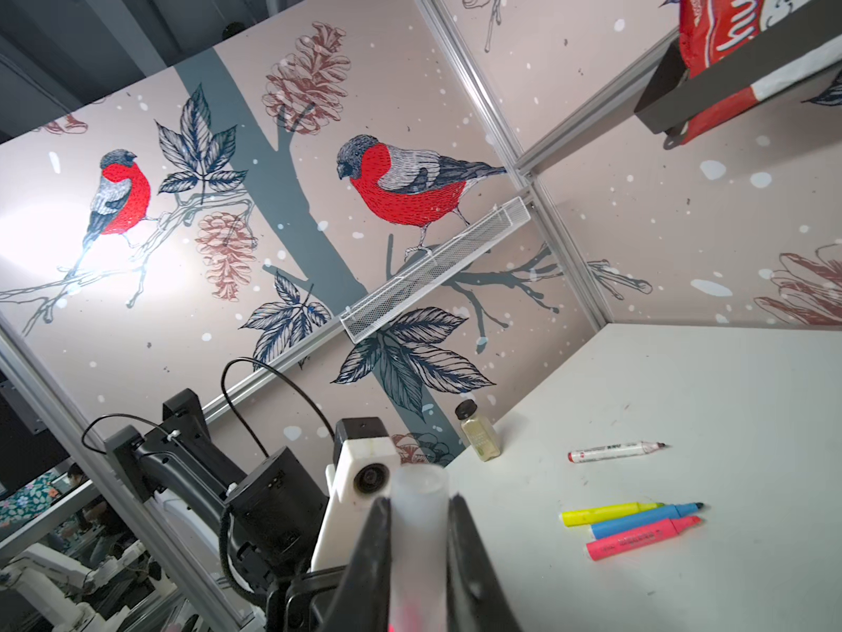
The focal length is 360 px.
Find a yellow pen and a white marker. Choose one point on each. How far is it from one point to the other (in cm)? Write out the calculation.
Yellow pen: pixel (587, 516), depth ≈ 44.3 cm
White marker: pixel (637, 448), depth ≈ 48.6 cm
Offset across the image ≈ 10.9 cm
Depth offset = 48.6 − 44.3 = 4.3 cm
Straight-line distance = √(offset across the image² + depth offset²) = √(10.9² + 4.3²) = 11.7 cm
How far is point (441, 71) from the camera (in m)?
0.828
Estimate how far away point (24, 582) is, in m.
0.912
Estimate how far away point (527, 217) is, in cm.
75.4
